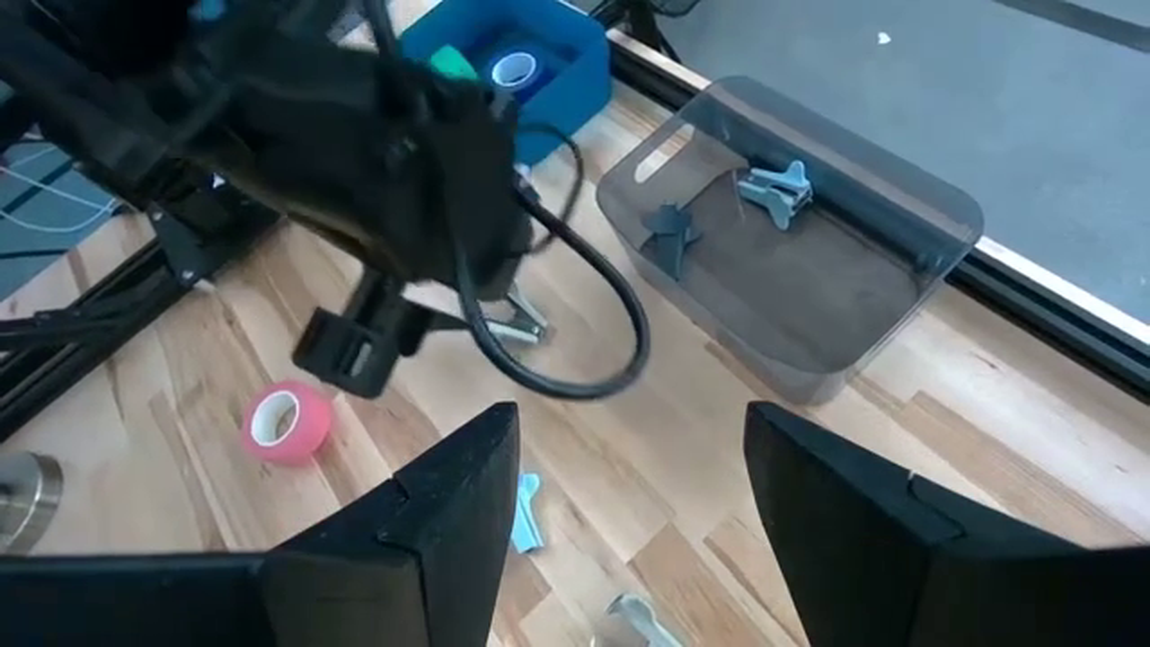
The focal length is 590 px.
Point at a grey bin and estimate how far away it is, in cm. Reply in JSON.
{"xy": [789, 243], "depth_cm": 42.3}
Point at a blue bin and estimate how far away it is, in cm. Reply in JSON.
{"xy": [521, 67], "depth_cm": 54.9}
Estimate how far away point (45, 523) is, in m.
0.49
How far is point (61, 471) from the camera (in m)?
0.51
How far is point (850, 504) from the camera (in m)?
0.07
